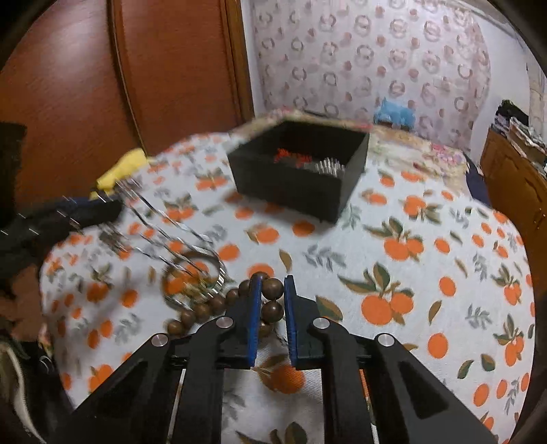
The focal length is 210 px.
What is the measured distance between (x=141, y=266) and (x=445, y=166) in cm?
129.3

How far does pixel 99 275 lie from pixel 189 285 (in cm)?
13.4

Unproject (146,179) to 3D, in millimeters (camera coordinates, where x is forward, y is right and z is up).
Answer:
(327, -229, 93)

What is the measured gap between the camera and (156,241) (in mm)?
213

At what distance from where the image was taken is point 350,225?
198 mm

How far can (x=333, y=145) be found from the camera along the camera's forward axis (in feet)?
0.86

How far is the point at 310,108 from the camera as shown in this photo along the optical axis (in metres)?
1.87

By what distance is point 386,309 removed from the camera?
136mm

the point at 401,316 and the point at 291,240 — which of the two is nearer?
the point at 401,316

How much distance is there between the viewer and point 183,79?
31.04 inches

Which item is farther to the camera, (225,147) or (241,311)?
(225,147)

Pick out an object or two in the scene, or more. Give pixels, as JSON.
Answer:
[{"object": "brown wooden bead bracelet", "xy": [270, 301]}, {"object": "silver bangle", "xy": [195, 280]}]

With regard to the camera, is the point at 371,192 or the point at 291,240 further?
the point at 371,192

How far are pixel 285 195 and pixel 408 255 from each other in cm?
13.5

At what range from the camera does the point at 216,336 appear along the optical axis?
69 mm

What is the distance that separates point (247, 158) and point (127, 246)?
0.582ft

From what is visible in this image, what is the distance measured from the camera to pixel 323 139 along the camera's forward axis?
0.27 metres

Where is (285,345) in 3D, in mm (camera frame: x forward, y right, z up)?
(130, 9, -79)
